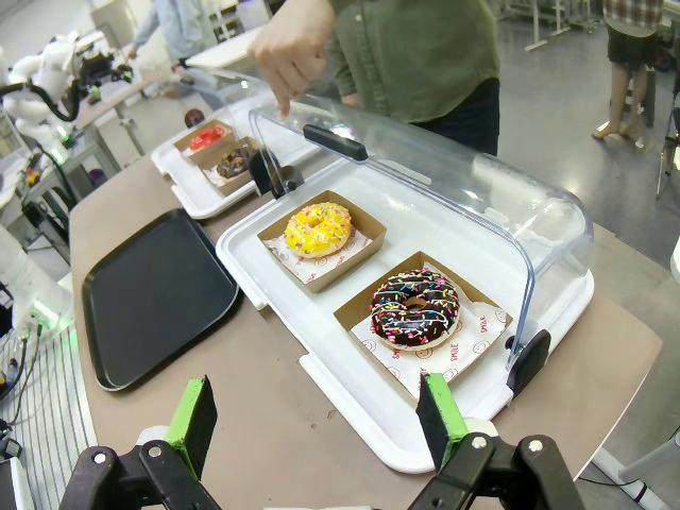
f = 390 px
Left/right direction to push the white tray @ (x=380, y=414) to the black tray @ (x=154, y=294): left.
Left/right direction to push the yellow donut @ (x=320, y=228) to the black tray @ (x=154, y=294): left.
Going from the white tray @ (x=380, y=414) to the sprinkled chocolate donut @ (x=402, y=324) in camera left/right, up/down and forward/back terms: 2.1 cm right, 8.6 cm up and 2.0 cm forward.
